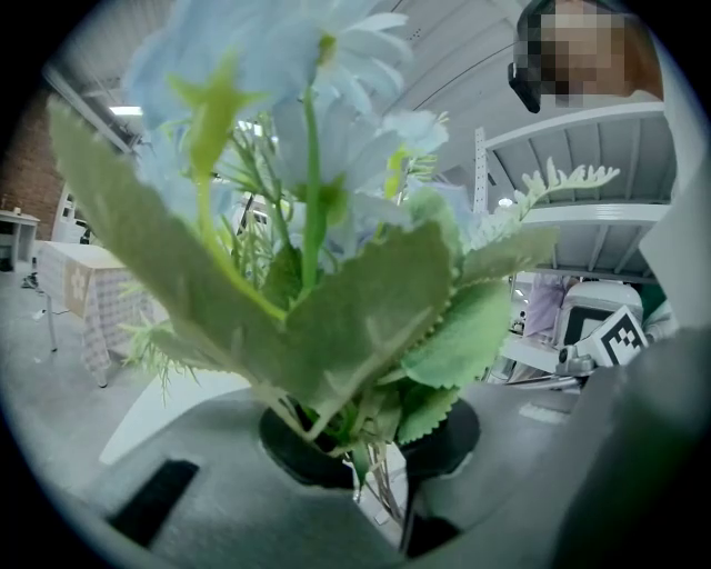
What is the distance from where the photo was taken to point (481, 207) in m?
0.56

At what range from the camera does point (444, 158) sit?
1.58 meters

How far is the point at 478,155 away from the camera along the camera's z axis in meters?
0.58
